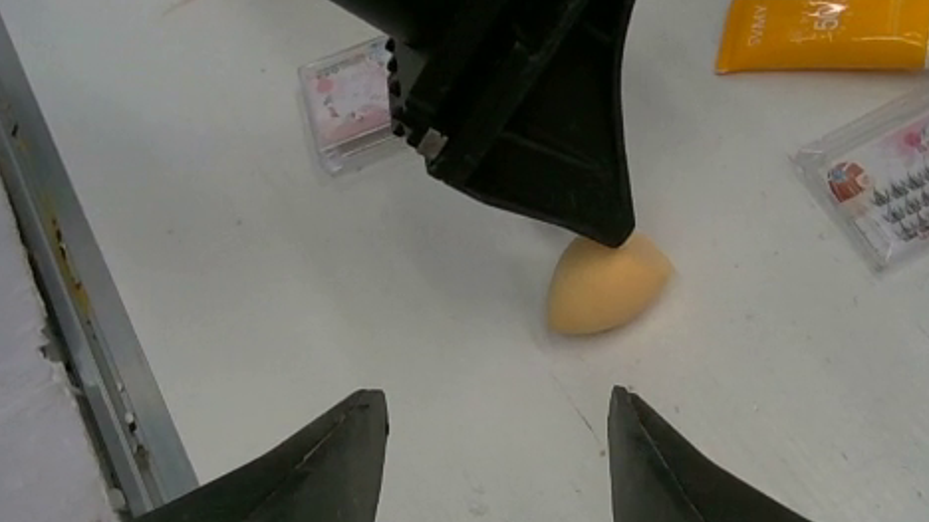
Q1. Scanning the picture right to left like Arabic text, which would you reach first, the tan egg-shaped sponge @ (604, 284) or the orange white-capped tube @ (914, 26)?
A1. The orange white-capped tube

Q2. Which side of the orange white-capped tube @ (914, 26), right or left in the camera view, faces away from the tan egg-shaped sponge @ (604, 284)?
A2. Right

